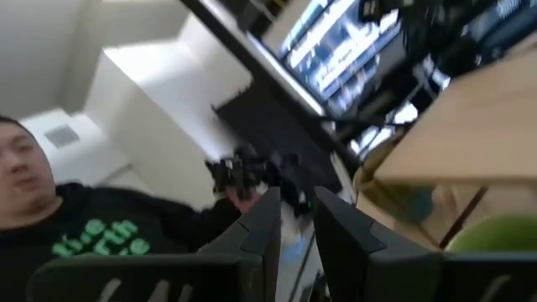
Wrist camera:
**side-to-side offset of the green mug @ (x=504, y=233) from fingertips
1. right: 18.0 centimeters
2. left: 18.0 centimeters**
1

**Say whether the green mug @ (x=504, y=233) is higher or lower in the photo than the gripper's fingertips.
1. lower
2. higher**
1

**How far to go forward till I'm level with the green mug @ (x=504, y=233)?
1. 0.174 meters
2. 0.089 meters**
2

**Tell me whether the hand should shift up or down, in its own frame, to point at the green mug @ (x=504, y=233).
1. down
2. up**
1

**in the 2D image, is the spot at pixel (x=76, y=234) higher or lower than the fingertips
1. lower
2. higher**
1

